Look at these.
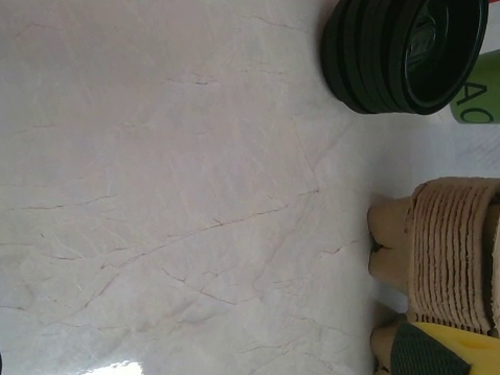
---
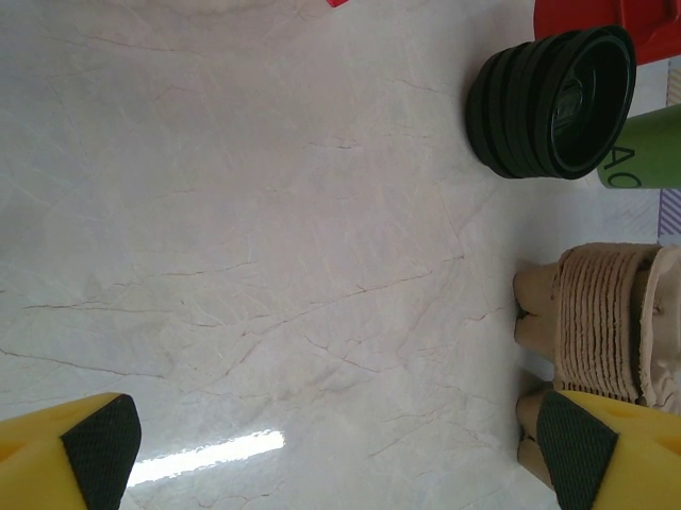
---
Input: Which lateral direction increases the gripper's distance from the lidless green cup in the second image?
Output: left
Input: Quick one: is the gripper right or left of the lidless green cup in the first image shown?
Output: left
